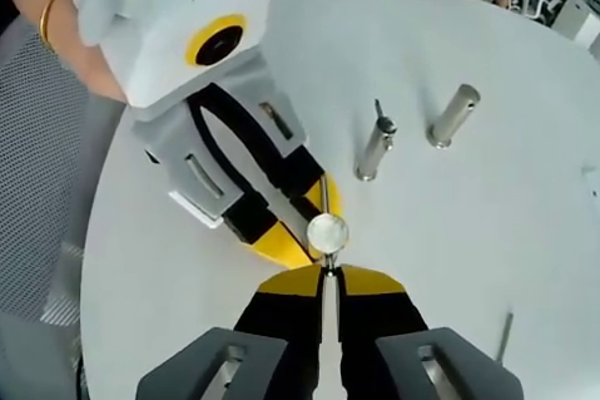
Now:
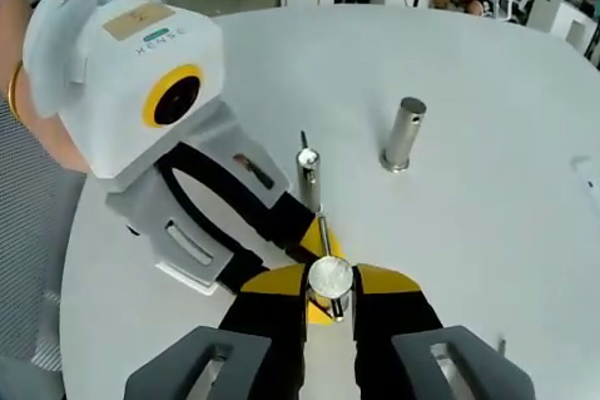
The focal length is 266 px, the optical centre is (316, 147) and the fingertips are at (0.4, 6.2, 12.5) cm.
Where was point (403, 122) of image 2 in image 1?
[457, 105]
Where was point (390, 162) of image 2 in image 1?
[435, 138]
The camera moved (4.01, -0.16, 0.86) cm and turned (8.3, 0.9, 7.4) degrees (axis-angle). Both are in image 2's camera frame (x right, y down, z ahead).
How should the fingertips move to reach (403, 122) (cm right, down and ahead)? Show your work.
Match in image 1: (457, 105)
Lens distortion: too large to triangulate
Depth by eye: about 18.1 cm
Right of the camera: about 6.1 cm
Down from the camera: about -1.8 cm
From the fingertips = (right, down, depth) - fingertips = (6.1, -1.8, 18.1) - (0.4, 6.2, 12.5) = (5.7, -8.0, 5.6) cm
Would the fingertips close on that exact spot? no
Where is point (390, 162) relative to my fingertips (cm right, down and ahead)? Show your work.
Match in image 1: (435, 138)
Lens distortion: too large to triangulate
Depth by eye: about 21.5 cm
Right of the camera = (x - centre x) * depth / focal length = (390 - 316) * 21.5 / 266 = 6.0 cm
Down from the camera = (y - centre y) * depth / focal length = (162 - 147) * 21.5 / 266 = 1.2 cm
From the fingertips = (right, down, depth) - fingertips = (6.0, 1.2, 21.5) - (0.4, 6.2, 12.5) = (5.6, -5.0, 9.0) cm
Would the fingertips close on that exact spot? no
